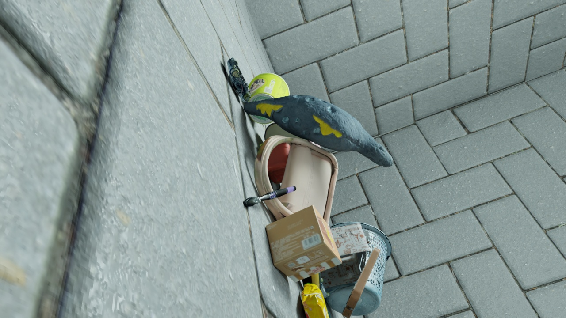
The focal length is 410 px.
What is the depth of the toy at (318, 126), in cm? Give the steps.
Opposite edges: (244, 103), (393, 163)
True size ≈ 34.1 cm
Apparent size = √((393 − 244)² + (163 − 103)²) = 161 px
Distance from the camera = focal length × true size ÷ apparent size = 410 × 34.1 ÷ 161 = 86.8 cm
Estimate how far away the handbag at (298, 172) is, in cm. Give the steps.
Opposite edges: (277, 135), (277, 220)
True size ≈ 17.2 cm
Apparent size = 220 − 135 = 85 px
Distance from the camera = focal length × true size ÷ apparent size = 410 × 17.2 ÷ 85 = 83.0 cm
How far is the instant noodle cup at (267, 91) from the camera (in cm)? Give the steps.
Opposite edges: (269, 73), (269, 124)
True size ≈ 12.8 cm
Apparent size = 124 − 73 = 51 px
Distance from the camera = focal length × true size ÷ apparent size = 410 × 12.8 ÷ 51 = 102.9 cm
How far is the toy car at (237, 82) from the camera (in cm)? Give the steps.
Opposite edges: (227, 60), (247, 101)
True size ≈ 10.0 cm
Apparent size = √((247 − 227)² + (101 − 60)²) = 46 px
Distance from the camera = focal length × true size ÷ apparent size = 410 × 10.0 ÷ 46 = 89.1 cm
